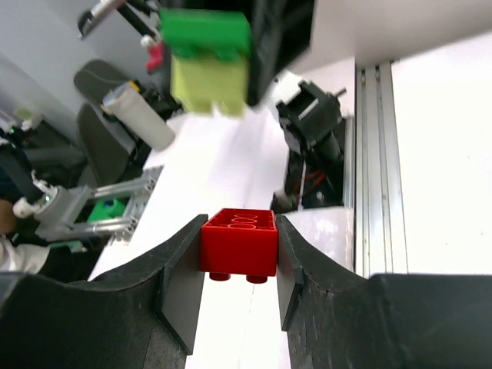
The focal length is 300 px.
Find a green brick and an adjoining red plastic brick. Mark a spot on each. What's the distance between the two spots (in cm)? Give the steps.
Green brick: pixel (194, 32), depth ≈ 10.7 cm
Adjoining red plastic brick: pixel (240, 238), depth ≈ 11.8 cm
Gap in the image plane ≈ 7.7 cm
Depth gap = 11.8 − 10.7 = 1.1 cm
Straight-line distance = √(gap in the image plane² + depth gap²) = √(7.7² + 1.1²) = 7.8 cm
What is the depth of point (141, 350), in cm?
6.6
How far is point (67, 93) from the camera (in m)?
2.514
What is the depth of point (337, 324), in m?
0.048
